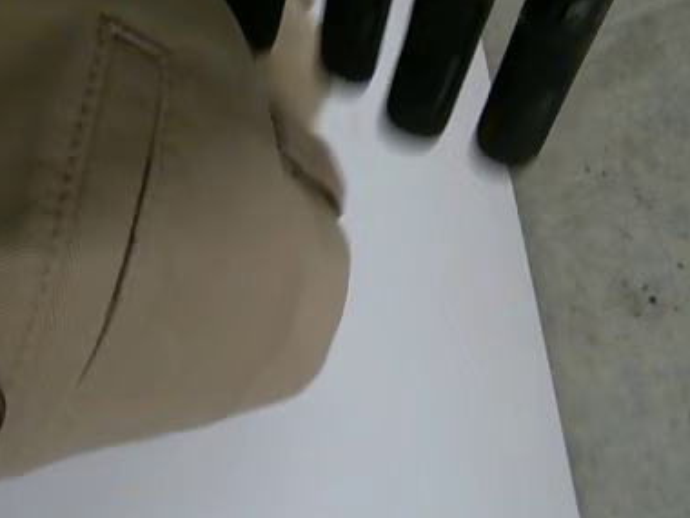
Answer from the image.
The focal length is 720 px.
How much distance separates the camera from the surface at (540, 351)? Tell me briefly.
It's roughly 548 mm from the lens.

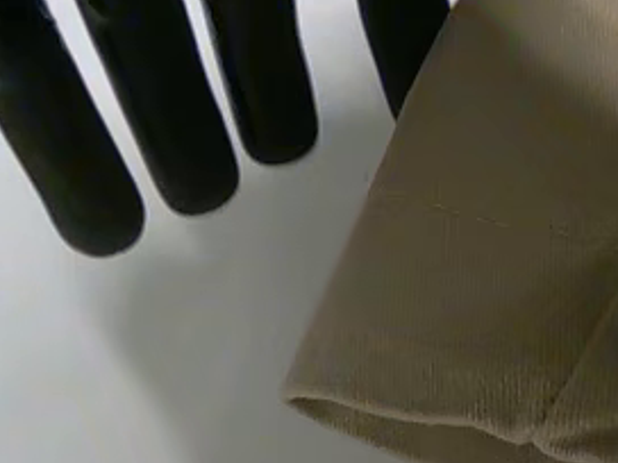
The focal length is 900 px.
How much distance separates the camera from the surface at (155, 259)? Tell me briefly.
It's roughly 193 mm from the lens.

